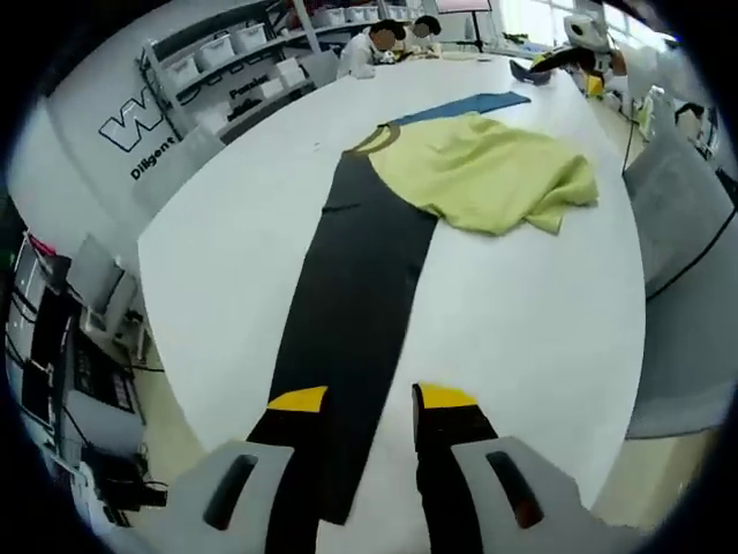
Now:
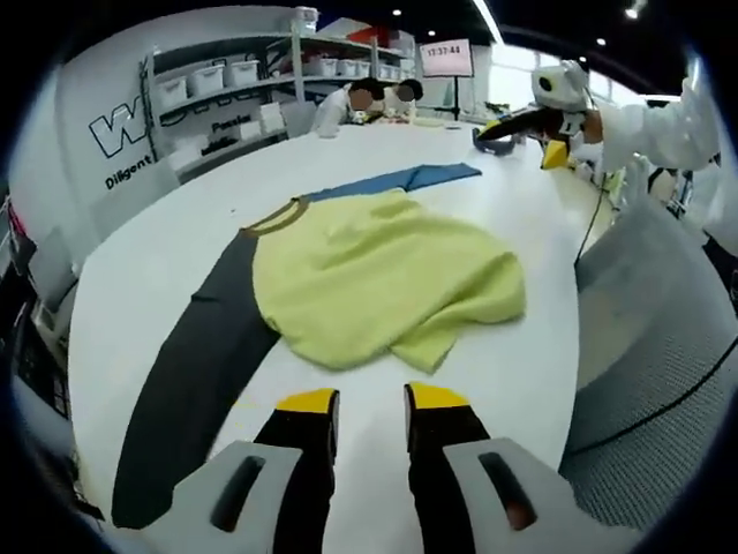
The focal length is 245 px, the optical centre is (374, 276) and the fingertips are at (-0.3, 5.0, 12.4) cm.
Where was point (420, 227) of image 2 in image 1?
[509, 137]
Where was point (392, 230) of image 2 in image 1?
[490, 139]
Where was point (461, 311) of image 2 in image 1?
[561, 192]
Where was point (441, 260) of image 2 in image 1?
[538, 158]
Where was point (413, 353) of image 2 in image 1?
[542, 219]
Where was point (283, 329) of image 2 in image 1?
[443, 210]
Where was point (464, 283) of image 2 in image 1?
[559, 174]
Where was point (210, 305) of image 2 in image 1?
[348, 211]
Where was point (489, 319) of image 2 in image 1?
[578, 200]
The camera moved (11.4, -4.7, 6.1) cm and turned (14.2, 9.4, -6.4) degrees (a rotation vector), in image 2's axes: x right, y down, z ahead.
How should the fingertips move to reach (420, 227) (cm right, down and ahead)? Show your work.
In image 1: (509, 137)
Lens distortion: too large to triangulate
Estimated depth ≈ 27.3 cm
Right of the camera ≈ 5.2 cm
Down from the camera ≈ -5.6 cm
From the fingertips = (right, down, depth) - fingertips = (5.2, -5.6, 27.3) - (-0.3, 5.0, 12.4) = (5.5, -10.6, 14.9) cm
Would closing now pinch that exact spot? no
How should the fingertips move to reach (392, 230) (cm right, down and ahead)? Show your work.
In image 1: (490, 139)
Lens distortion: too large to triangulate
Estimated depth ≈ 27.7 cm
Right of the camera ≈ 2.1 cm
Down from the camera ≈ -5.4 cm
From the fingertips = (right, down, depth) - fingertips = (2.1, -5.4, 27.7) - (-0.3, 5.0, 12.4) = (2.4, -10.4, 15.3) cm
Would closing now pinch that exact spot? no
